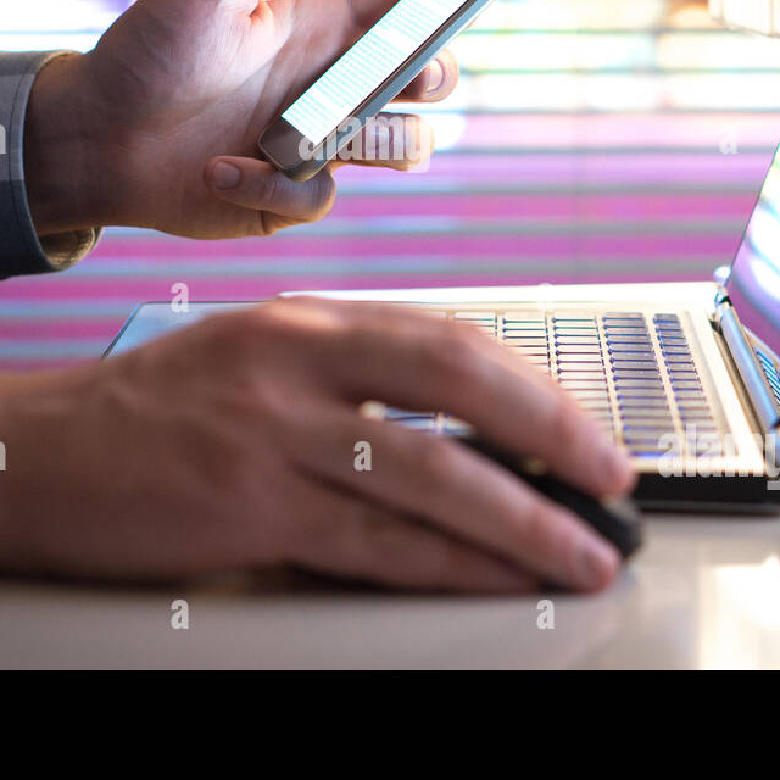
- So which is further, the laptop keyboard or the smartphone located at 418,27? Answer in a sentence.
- Between the laptop keyboard and the smartphone located at 418,27, the more distant from the lens is the smartphone.
